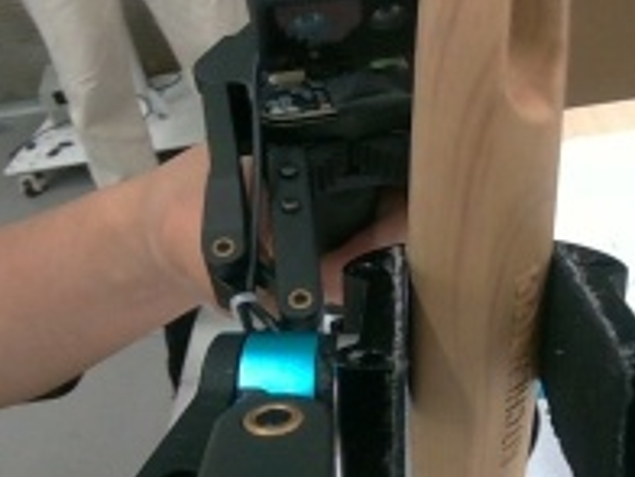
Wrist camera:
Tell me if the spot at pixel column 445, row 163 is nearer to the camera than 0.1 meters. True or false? true
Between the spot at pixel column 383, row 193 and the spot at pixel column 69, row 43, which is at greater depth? That would be the spot at pixel column 69, row 43.
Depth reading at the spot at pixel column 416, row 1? Maybe 0.180 meters.
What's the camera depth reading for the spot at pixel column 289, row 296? Somewhere near 0.160 meters.
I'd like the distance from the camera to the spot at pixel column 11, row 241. 0.328 meters.
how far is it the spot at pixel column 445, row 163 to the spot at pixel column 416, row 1 They're about 0.106 meters apart.
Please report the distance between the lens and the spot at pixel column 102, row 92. It's roughly 1.387 meters from the lens.
